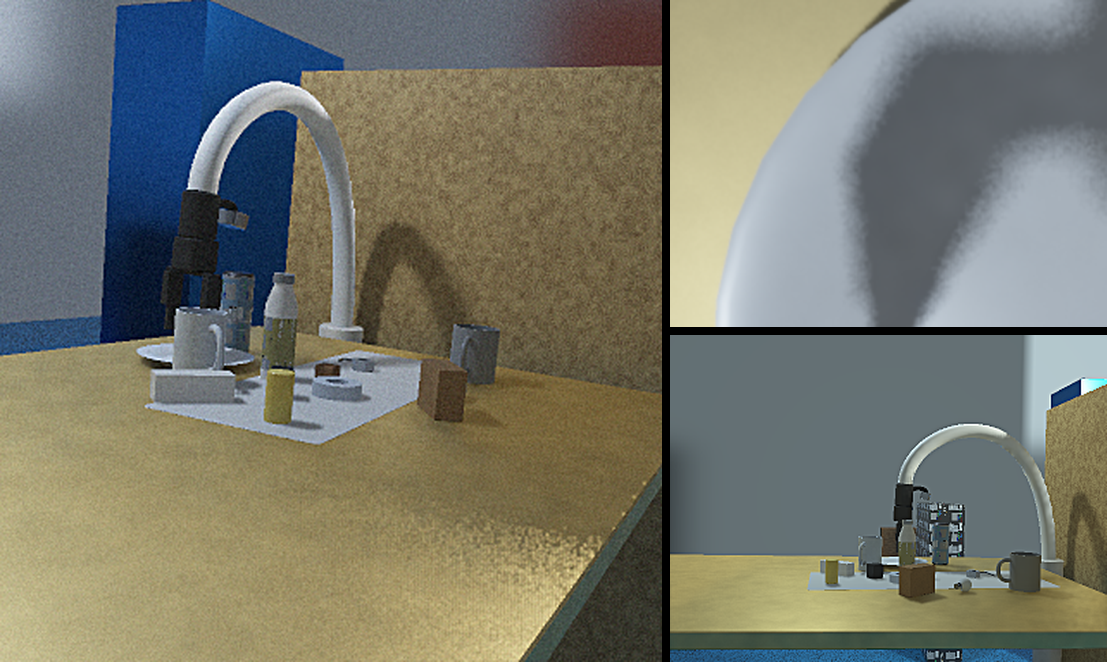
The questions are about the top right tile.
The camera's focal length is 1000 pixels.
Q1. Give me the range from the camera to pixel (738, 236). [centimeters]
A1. 20.1 centimeters

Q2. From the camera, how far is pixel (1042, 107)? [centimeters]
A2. 19.5 centimeters

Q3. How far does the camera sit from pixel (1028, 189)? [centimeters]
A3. 20.2 centimeters

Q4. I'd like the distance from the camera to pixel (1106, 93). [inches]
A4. 7.6 inches

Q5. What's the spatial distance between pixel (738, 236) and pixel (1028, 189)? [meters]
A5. 0.058 meters

